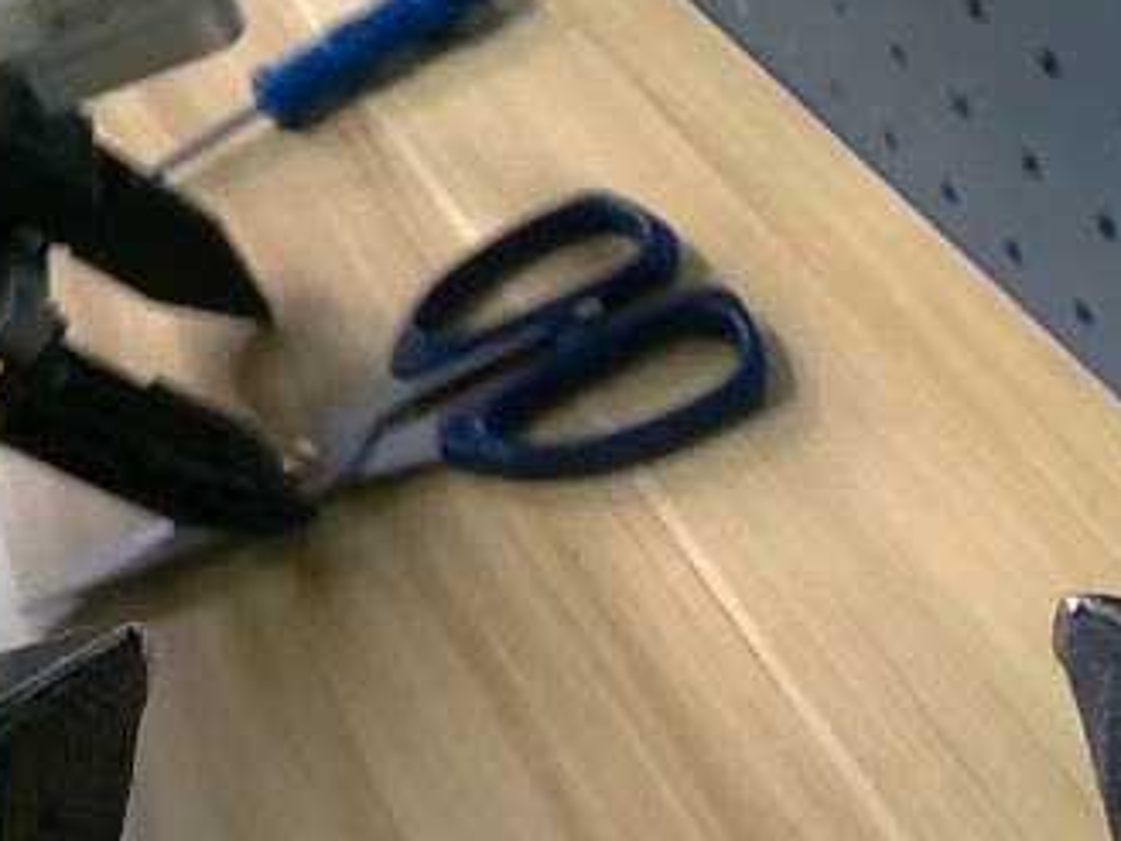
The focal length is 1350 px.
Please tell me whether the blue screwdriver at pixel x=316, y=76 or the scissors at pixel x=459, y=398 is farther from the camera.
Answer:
blue screwdriver
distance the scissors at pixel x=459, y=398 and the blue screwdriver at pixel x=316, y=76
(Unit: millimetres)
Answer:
138
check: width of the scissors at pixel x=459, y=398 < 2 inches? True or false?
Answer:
False
